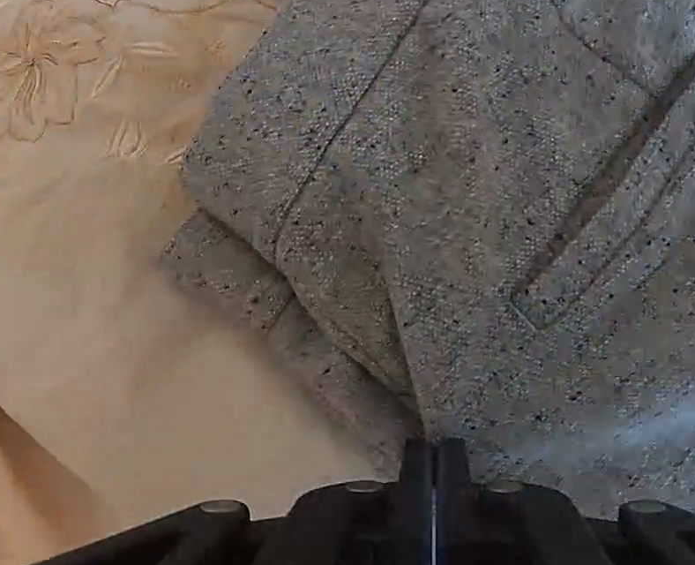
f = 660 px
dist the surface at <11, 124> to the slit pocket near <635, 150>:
21.3 cm
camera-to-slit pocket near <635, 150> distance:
15.6 cm
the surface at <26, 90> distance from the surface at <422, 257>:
16.7 cm
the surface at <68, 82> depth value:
21.8 cm
